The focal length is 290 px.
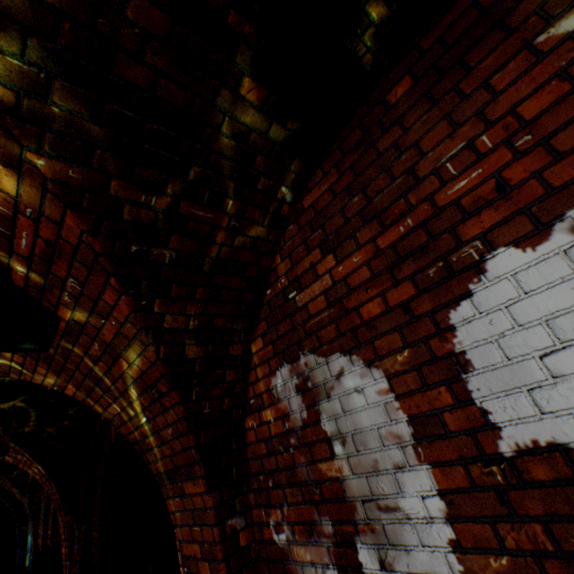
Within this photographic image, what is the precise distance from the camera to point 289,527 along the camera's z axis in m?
1.67

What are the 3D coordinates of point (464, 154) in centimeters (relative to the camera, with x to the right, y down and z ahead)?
(74, -55, 120)

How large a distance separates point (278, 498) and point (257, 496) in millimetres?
212

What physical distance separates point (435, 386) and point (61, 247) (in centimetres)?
183

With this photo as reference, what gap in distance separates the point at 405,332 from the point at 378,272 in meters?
0.32

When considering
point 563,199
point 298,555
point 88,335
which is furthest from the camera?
point 88,335

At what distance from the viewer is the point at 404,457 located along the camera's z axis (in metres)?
1.24

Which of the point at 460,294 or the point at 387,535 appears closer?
the point at 460,294

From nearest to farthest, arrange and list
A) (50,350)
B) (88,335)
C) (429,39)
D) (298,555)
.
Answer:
(429,39), (298,555), (88,335), (50,350)

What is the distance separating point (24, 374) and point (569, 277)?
3720mm

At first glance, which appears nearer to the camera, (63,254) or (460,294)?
(460,294)

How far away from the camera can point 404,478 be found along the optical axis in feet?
4.05

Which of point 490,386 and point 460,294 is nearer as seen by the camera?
point 490,386

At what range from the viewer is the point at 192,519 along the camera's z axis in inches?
75.9

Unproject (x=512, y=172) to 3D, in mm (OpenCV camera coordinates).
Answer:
(844, -428, 1073)

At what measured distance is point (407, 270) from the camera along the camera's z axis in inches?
52.1

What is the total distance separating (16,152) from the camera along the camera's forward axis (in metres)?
1.09

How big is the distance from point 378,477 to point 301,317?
88 centimetres

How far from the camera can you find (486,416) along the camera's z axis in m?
1.05

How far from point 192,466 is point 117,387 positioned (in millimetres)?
785

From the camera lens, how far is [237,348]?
2035 mm

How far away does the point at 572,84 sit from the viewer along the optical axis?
38.5 inches

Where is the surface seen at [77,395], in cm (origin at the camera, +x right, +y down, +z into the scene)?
(-182, 94, 249)
